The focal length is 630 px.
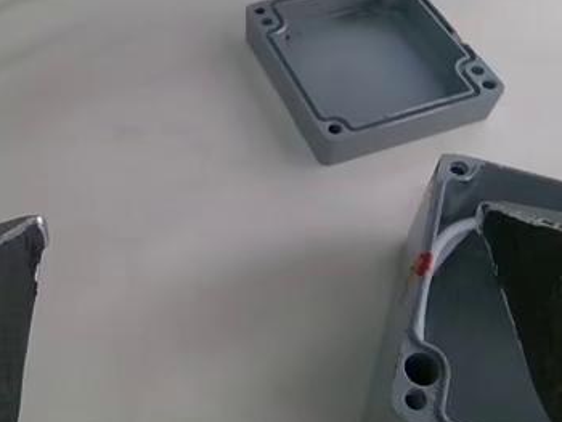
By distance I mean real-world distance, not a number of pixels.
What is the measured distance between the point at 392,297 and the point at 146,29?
151 mm

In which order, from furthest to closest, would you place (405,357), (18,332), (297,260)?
(297,260) → (405,357) → (18,332)

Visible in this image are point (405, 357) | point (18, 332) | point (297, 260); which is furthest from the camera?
point (297, 260)

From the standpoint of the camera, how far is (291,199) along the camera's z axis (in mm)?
217

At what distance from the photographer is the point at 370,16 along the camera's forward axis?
0.880ft

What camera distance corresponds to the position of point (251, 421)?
6.77 inches

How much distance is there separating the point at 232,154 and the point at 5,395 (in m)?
0.156

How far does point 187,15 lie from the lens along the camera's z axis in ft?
0.877

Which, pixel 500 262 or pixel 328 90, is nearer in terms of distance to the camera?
pixel 500 262

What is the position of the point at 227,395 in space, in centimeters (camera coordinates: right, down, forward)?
(-1.5, 5.1, 17.5)

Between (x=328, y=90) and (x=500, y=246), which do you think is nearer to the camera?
(x=500, y=246)

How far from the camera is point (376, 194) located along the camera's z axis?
220 millimetres

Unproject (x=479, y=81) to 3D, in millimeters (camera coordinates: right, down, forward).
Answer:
(70, -47, 233)

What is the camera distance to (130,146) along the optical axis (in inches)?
8.85

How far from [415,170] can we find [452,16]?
0.088m

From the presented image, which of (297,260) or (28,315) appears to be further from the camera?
(297,260)

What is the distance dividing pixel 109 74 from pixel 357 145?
102 millimetres

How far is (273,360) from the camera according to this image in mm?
182

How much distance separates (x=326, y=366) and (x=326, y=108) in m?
0.099

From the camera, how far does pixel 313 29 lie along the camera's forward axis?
26.2 cm

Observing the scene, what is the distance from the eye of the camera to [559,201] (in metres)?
0.171

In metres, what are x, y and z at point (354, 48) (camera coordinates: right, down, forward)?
(0.029, -0.065, 0.257)

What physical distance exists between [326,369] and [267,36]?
0.424 ft
